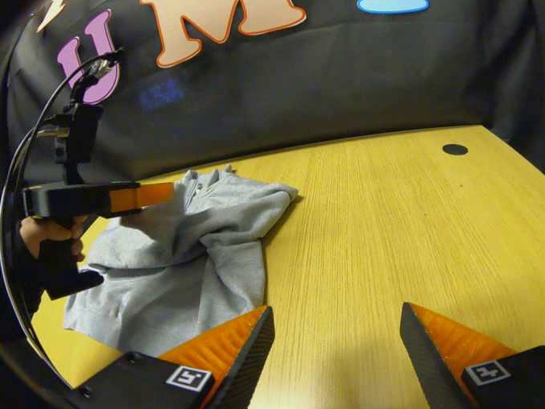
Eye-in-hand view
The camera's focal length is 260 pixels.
### Range to the spot at (157, 63) in centimeters?
about 52.3cm

### From the camera's viewpoint, is the spot at (489, 175) closer in than the spot at (457, 87)? (Y/N)
Y

### Is the spot at (405, 170) nearer the camera than the spot at (505, 317), or is it the reverse?
the spot at (505, 317)

